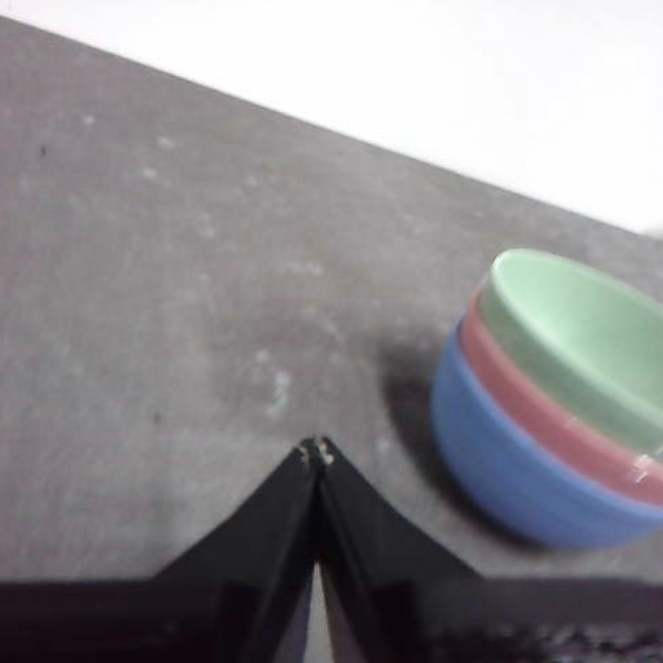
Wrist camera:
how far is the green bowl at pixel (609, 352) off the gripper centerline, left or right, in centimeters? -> right 18.0 cm
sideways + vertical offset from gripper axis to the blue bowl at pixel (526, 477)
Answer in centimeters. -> right 9.6 cm, down 9.0 cm
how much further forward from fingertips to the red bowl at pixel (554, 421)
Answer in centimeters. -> 12.3 cm
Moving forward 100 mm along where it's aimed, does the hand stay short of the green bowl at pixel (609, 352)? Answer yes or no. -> yes
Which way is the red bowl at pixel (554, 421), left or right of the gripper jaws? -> right
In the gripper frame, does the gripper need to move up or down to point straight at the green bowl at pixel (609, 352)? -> down
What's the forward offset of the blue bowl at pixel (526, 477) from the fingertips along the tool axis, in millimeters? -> 131 mm
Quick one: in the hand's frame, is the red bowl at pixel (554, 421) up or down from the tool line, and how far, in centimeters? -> down 5.8 cm
